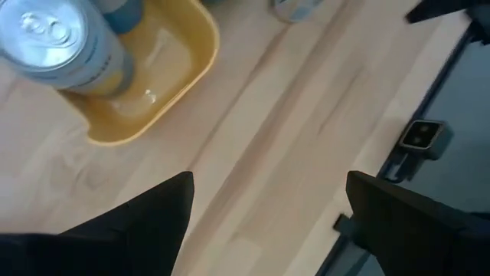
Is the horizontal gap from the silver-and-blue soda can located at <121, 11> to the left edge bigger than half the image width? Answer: no
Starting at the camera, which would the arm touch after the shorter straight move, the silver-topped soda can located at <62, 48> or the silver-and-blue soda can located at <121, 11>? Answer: the silver-topped soda can
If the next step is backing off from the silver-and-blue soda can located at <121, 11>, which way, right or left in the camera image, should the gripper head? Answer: right
